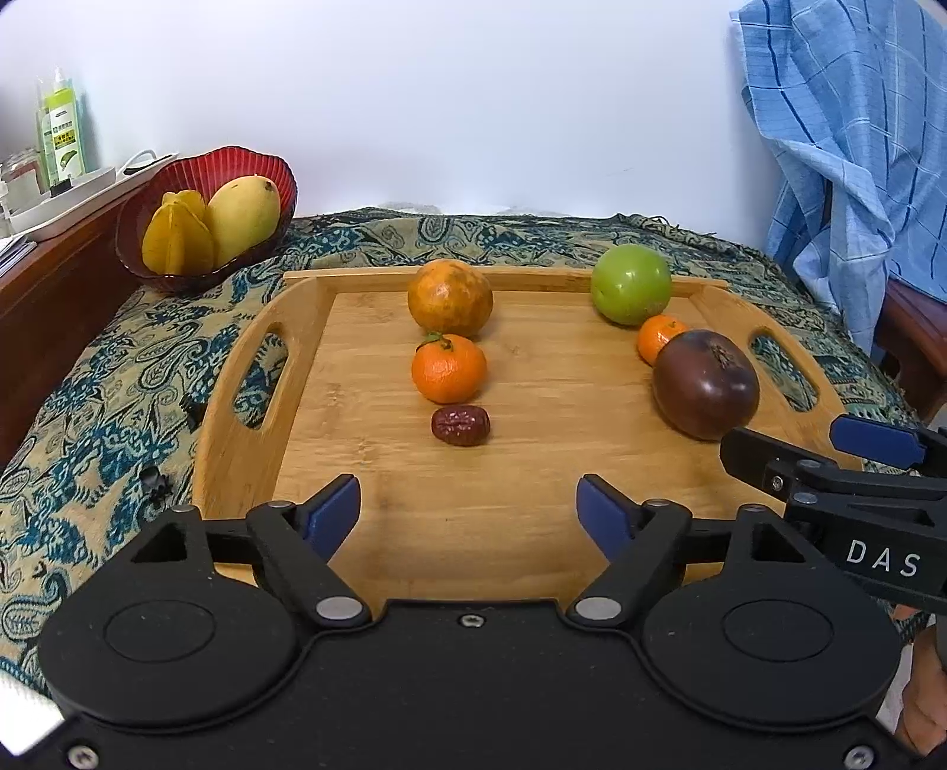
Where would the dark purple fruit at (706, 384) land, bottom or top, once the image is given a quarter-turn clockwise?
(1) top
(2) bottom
(2) bottom

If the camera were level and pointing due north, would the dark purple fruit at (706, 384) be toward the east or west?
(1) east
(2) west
(1) east

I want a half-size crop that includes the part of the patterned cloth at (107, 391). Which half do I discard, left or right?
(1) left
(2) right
(2) right

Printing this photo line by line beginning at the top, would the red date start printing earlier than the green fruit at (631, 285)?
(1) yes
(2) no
(2) no

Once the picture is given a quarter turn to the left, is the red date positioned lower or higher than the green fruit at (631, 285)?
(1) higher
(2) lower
(2) lower

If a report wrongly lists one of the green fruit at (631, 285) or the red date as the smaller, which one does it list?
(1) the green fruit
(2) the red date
(1) the green fruit

